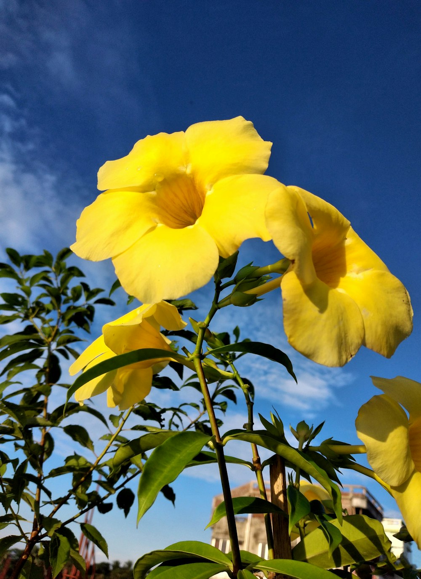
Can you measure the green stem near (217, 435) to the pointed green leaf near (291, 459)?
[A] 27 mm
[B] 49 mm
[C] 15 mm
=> B
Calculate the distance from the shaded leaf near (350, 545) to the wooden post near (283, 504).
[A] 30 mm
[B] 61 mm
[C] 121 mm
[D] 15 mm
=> B
